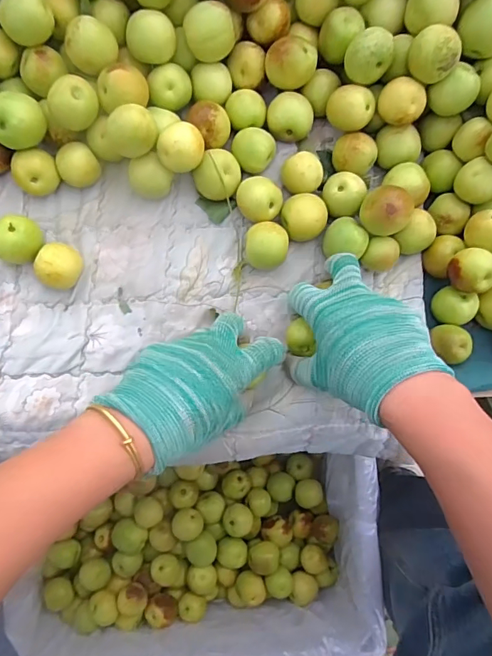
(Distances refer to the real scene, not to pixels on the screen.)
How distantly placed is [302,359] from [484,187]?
202 mm

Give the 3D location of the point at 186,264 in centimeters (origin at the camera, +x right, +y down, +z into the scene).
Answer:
(-5.0, -5.3, 38.3)

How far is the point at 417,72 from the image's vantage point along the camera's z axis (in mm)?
357

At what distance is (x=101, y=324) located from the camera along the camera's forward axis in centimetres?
37.0

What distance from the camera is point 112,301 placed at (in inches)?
14.82

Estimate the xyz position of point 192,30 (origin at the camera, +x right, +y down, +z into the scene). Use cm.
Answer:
(-4.1, -22.6, 35.2)

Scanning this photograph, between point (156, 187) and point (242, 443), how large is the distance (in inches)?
8.62

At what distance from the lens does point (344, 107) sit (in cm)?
37.4

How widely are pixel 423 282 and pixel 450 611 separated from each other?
0.845ft

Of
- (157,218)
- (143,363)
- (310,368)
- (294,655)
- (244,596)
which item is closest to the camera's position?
(143,363)

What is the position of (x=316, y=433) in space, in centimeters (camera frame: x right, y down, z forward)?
(5.9, 8.8, 37.4)

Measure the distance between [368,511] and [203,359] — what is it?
307mm

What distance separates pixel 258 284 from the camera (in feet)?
1.280

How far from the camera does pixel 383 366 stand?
286 mm

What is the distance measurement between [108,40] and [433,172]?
28.3 cm

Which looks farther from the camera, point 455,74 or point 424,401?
point 455,74

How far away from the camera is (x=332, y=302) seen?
320 millimetres

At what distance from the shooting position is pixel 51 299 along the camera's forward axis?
372 mm

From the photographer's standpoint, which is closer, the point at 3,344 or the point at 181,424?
the point at 181,424

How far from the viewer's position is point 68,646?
19.46 inches

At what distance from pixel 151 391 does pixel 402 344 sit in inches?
6.47

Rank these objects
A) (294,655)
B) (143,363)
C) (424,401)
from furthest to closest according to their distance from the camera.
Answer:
1. (294,655)
2. (143,363)
3. (424,401)
